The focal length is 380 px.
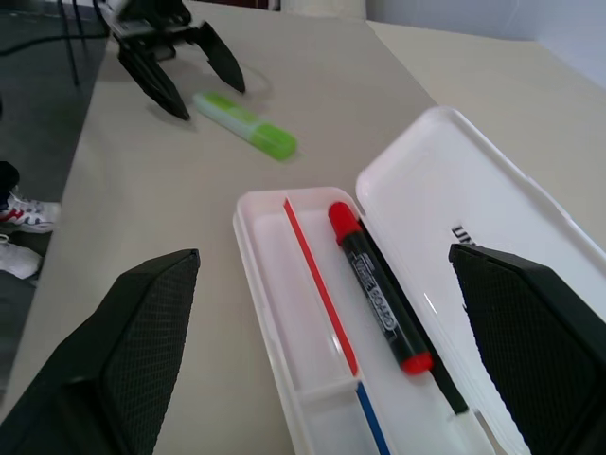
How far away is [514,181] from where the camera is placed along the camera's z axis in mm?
190

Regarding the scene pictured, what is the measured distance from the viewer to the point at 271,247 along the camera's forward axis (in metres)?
0.261

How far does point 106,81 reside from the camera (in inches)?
13.94

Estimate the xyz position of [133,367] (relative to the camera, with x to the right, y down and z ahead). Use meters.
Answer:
(-0.028, 0.024, 0.063)

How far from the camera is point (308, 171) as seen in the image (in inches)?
12.91

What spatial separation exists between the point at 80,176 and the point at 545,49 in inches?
36.20

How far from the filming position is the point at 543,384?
2.55 inches

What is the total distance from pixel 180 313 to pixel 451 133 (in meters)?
0.193

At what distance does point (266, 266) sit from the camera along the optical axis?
25.0cm

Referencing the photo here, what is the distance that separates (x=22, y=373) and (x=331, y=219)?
202 millimetres

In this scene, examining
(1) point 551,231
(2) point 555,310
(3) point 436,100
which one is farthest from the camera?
(3) point 436,100

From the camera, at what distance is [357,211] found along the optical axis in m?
0.276

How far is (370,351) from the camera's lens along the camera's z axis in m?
0.231

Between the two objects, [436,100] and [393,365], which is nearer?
[393,365]

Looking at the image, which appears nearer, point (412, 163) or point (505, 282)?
point (505, 282)

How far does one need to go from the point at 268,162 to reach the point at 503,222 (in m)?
0.193

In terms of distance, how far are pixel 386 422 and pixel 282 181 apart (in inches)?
7.47

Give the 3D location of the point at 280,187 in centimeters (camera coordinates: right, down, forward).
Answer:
(-1.4, -3.2, 30.3)

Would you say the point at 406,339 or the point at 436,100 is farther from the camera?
the point at 436,100

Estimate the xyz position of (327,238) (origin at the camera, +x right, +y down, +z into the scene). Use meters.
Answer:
(0.022, 0.008, 0.278)

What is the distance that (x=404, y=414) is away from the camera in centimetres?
20.7

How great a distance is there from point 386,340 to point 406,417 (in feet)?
0.139

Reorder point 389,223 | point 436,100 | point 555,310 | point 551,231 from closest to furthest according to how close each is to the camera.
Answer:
point 555,310, point 551,231, point 389,223, point 436,100
